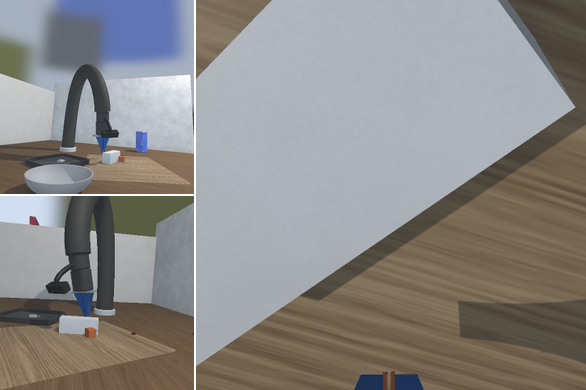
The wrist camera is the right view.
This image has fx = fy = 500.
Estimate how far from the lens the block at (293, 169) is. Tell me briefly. I'd estimate 73 millimetres.
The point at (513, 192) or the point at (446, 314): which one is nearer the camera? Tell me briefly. The point at (513, 192) sits closer.
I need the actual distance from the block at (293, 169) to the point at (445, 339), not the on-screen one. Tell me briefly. Best guess: 86 millimetres.
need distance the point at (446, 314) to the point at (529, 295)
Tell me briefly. About 23 millimetres apart.
